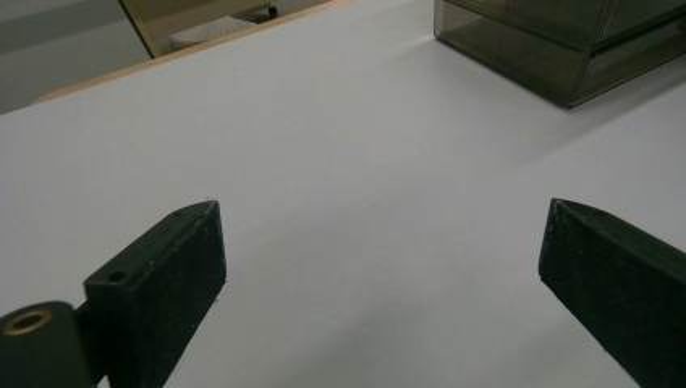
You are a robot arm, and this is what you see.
Of the two, the point at [414, 372] and the point at [186, 159], the farther is the point at [186, 159].
Measured from the camera, the point at [536, 322] is 13.2 centimeters away.
From the camera's viewpoint, the closer of the point at [154, 20] and the point at [193, 290] is the point at [193, 290].
The depth of the point at [326, 327] is 14.2 centimeters.
The distance from the camera to the point at [576, 151] is 18.8 centimeters.
As the crow flies, the point at [154, 20] to the point at [414, 372] is 138.4 centimeters.
